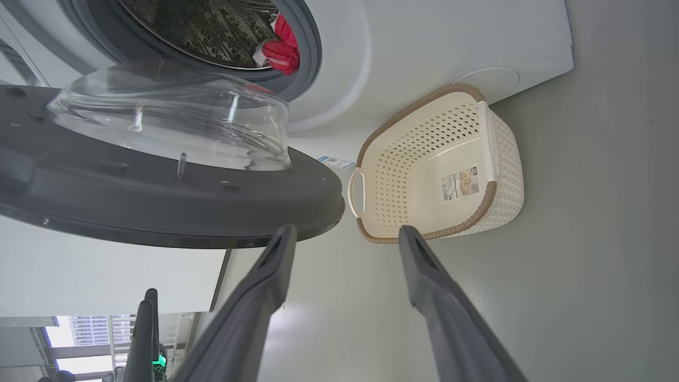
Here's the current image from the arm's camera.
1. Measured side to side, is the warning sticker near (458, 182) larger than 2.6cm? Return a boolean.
True
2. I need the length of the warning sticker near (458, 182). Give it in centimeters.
7.1cm
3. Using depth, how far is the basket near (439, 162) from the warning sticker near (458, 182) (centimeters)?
6.5cm
